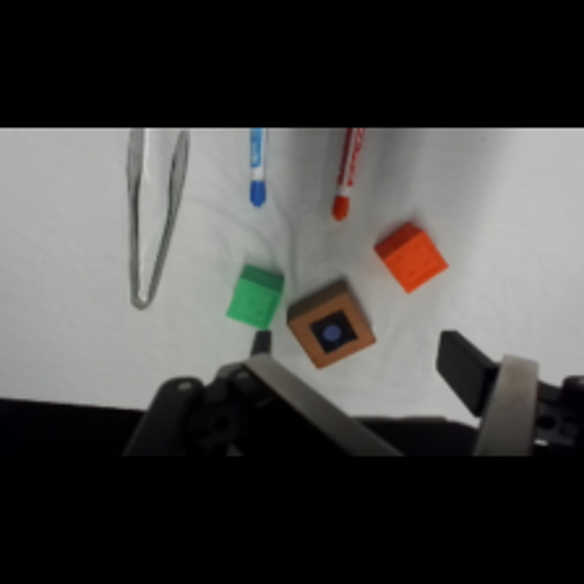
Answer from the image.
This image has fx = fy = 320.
1. Are the camera and the orange cube at [410, 256] separated by more than 28 centimetres? Return a boolean.
true
2. Pick the nearer of the red pen at [345, 175] and the spot at pixel [512, 267].
The red pen at [345, 175] is closest.
3. distance from camera to the blue pen at [256, 170]?
Approximately 36.8 centimetres.
4. If I'm looking through this camera, how far away is the green cube at [256, 295]?
The camera is 40.5 centimetres from the green cube at [256, 295].
5. At what distance from the camera does the spot at pixel [37, 212] appear?
About 40.4 centimetres from the camera.
6. Work out how far the spot at pixel [56, 277] is from the camera's viewpoint.
43.8 centimetres or so.
